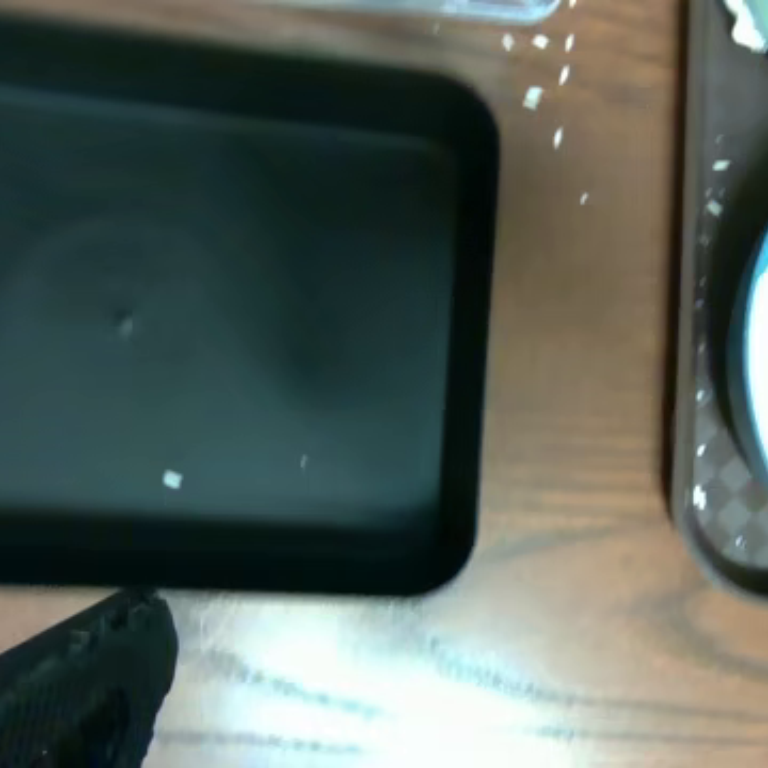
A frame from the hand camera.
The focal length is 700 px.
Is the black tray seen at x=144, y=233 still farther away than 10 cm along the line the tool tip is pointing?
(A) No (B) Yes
B
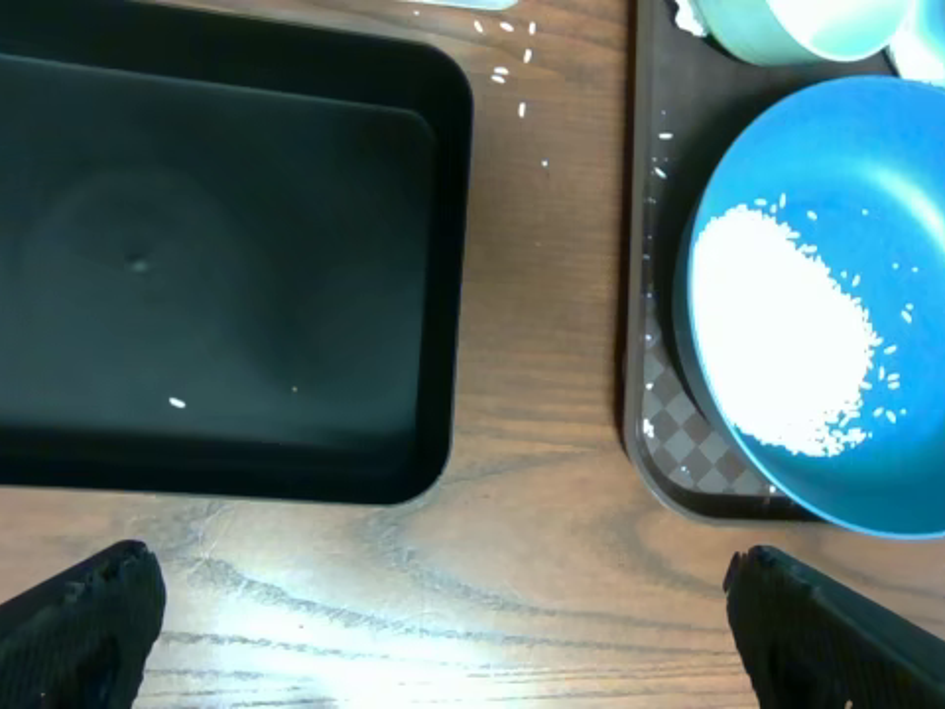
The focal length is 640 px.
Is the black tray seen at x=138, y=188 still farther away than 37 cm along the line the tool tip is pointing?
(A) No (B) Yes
A
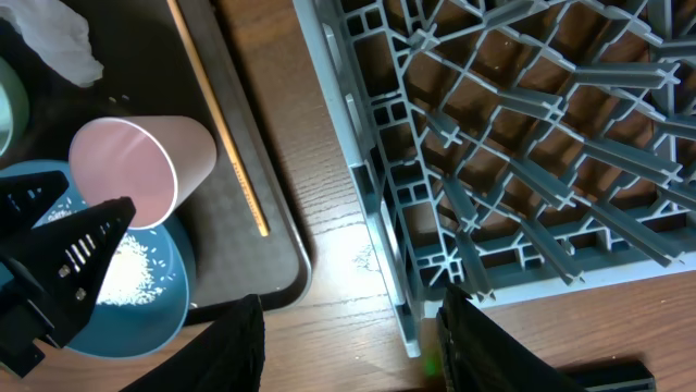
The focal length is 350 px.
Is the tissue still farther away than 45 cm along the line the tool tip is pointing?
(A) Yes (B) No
B
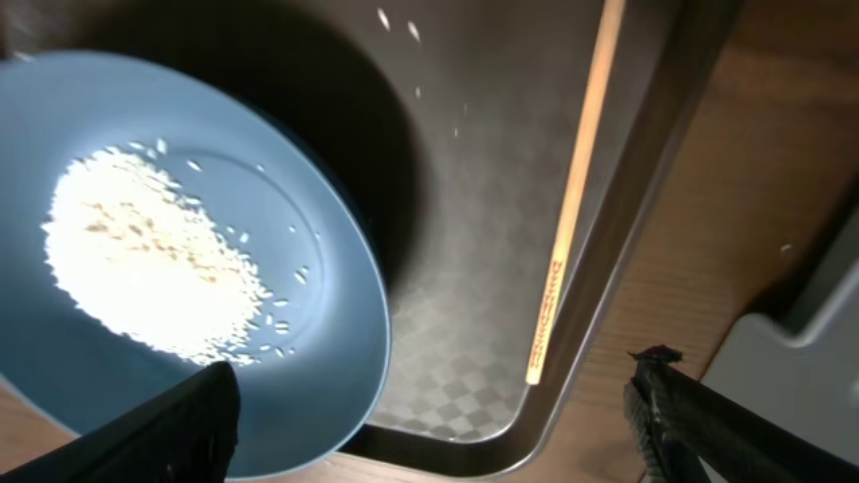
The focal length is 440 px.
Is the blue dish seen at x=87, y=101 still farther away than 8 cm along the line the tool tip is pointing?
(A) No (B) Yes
B
